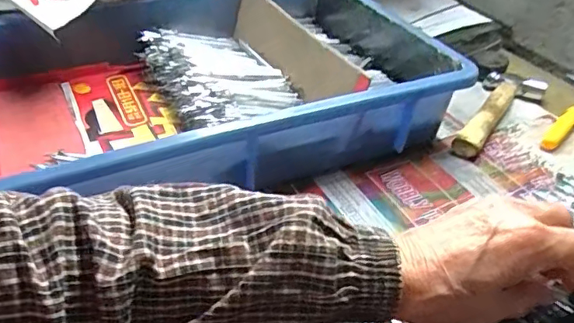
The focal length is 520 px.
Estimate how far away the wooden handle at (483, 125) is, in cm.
51.4
